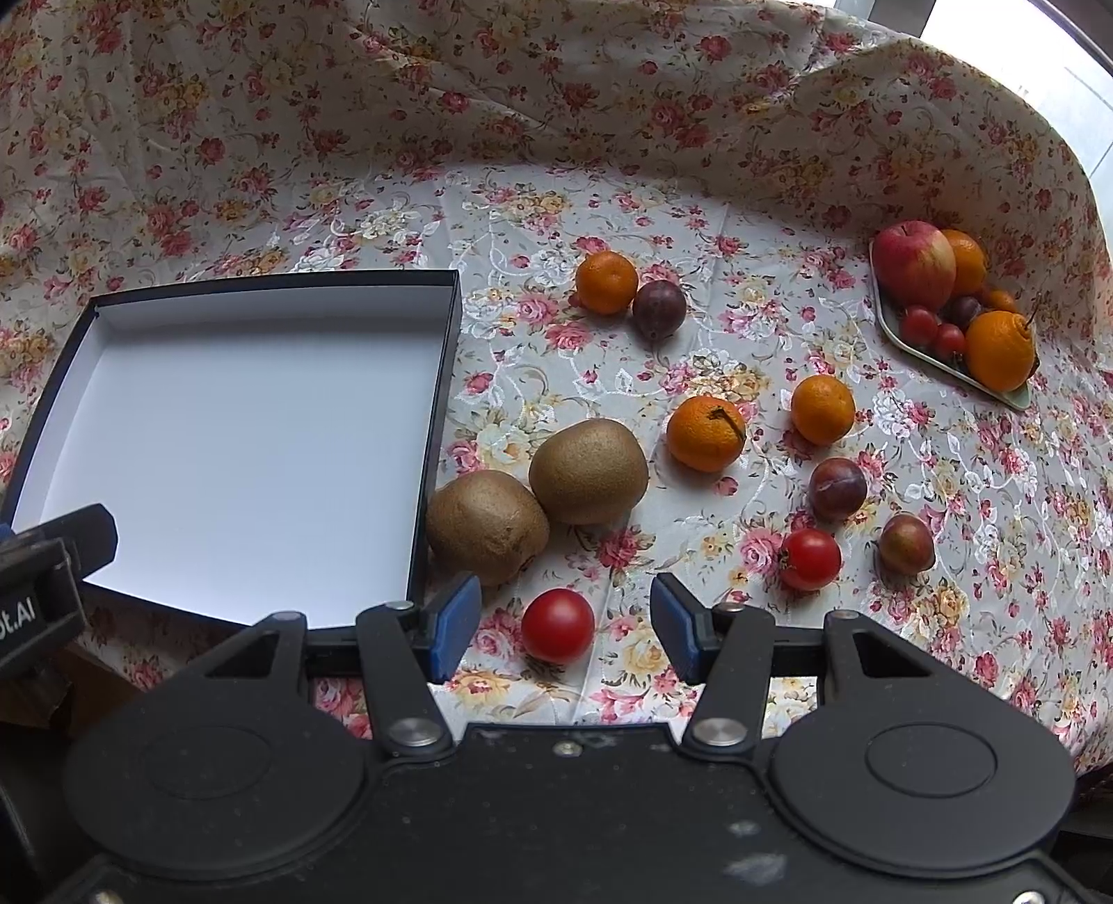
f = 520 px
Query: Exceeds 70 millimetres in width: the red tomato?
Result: No.
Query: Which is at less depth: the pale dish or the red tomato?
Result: The red tomato.
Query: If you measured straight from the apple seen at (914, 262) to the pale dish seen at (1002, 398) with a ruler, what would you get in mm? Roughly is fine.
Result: About 141 millimetres.
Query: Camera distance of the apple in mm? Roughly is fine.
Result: About 311 millimetres.
